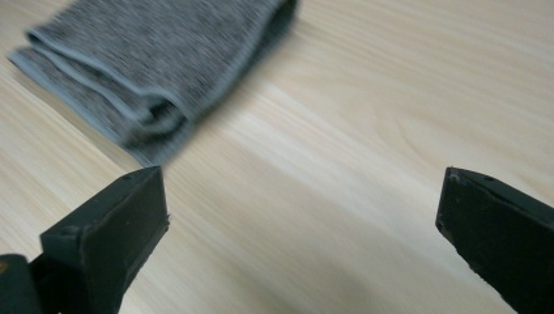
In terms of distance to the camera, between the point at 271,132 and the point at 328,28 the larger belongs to the point at 328,28.
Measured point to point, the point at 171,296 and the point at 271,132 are 9.7 cm apart.
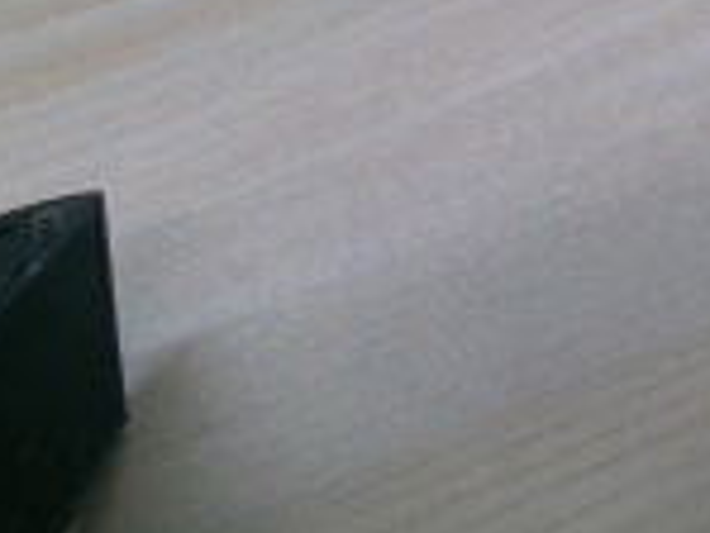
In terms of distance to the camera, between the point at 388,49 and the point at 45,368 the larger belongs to the point at 388,49.
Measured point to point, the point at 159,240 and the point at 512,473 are 4.5 cm apart.
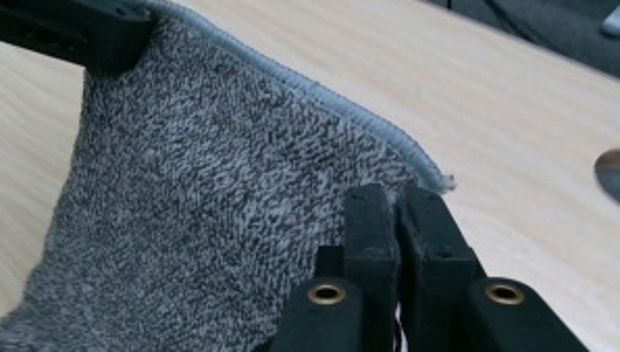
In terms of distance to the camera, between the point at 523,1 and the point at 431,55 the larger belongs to the point at 523,1.
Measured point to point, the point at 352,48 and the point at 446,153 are 11.5 cm apart.
